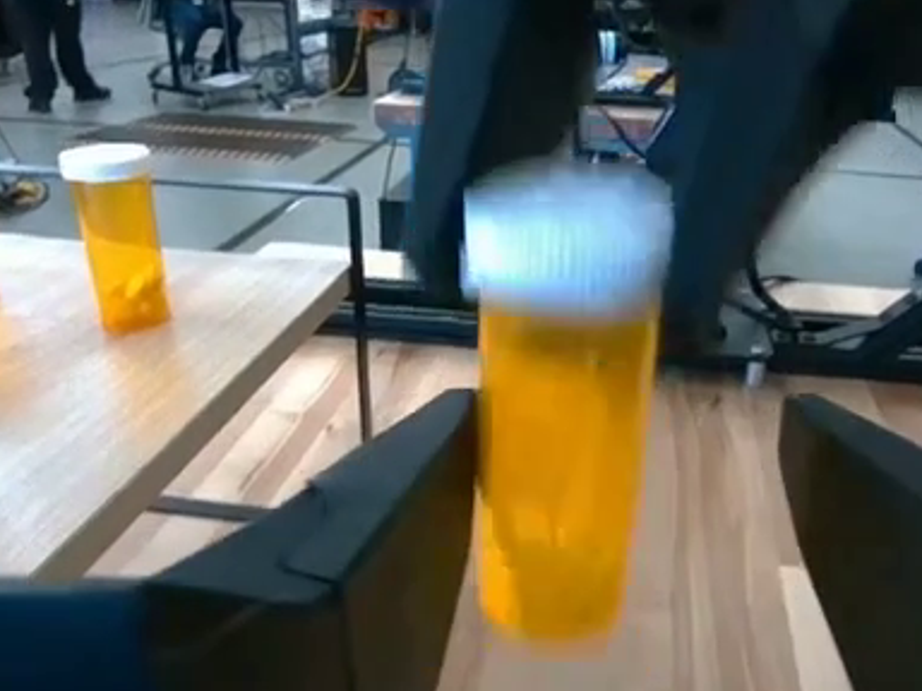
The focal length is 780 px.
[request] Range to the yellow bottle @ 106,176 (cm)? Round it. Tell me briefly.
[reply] Along the camera's viewing axis, the yellow bottle @ 106,176 is 26 centimetres out.
